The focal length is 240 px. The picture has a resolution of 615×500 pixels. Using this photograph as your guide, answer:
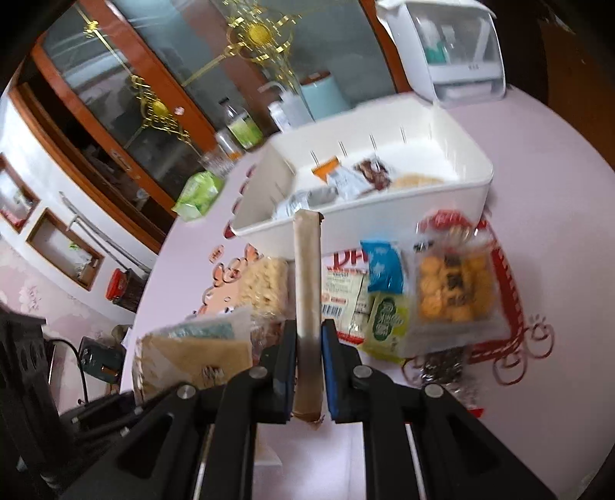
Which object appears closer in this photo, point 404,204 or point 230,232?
point 404,204

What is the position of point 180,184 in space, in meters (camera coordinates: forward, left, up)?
(0.897, 0.574, 0.359)

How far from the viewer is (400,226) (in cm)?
23.7

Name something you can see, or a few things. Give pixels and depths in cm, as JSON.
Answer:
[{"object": "white rectangular plastic bin", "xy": [364, 214], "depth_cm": 22.8}, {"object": "small blue sachet", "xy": [380, 269], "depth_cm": 22.4}, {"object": "green-and-yellow sachet", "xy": [384, 314], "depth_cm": 21.4}]

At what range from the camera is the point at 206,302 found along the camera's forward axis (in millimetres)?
363

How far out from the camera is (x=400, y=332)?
0.198 m

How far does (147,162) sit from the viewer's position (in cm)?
77.8

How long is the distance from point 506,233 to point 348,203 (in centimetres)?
20.0

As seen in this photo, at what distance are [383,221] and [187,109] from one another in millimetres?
738

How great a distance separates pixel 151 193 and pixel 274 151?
0.861 metres

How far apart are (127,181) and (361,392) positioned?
5.164 feet

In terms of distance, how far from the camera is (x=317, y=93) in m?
0.467

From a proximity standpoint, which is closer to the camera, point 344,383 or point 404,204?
point 344,383

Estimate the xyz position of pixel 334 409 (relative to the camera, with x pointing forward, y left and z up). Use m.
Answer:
(0.065, -0.008, -0.047)

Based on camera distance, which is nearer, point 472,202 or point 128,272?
point 472,202

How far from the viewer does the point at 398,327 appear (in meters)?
0.202

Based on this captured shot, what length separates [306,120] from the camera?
53.9 cm

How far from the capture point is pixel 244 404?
0.060 metres
